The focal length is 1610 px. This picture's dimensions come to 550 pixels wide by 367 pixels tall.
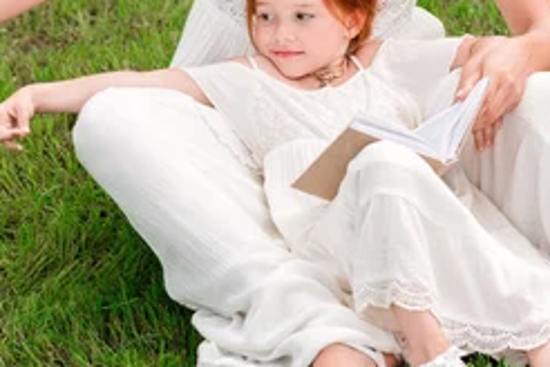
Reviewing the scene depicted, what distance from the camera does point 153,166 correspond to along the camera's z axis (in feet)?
12.2

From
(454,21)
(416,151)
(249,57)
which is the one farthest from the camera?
(454,21)

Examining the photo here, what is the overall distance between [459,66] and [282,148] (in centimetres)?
50

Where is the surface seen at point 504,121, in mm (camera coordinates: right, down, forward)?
(550, -149, 3914)

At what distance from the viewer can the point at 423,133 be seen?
11.7ft

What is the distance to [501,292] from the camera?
3631mm

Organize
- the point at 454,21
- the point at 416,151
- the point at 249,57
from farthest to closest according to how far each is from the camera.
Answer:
1. the point at 454,21
2. the point at 249,57
3. the point at 416,151

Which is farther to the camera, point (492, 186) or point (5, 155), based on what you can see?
point (5, 155)

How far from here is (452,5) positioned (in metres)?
5.48

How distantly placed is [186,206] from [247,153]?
1.24 feet

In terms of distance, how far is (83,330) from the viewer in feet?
13.1

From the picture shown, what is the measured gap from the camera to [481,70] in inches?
152

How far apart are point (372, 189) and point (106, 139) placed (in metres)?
0.67

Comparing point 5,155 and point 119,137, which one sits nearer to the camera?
point 119,137

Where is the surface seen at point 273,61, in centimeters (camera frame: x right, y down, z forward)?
(0, -31, 407)

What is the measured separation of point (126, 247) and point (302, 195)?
0.63 meters

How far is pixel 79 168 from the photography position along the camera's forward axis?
470 centimetres

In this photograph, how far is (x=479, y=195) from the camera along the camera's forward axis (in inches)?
158

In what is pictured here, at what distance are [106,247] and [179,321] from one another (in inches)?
18.0

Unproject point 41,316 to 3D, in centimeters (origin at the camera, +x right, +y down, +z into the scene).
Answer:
(-59, 34, 404)

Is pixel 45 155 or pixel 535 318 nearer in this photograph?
pixel 535 318

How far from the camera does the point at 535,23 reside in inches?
164

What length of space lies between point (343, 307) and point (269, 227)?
0.31 metres
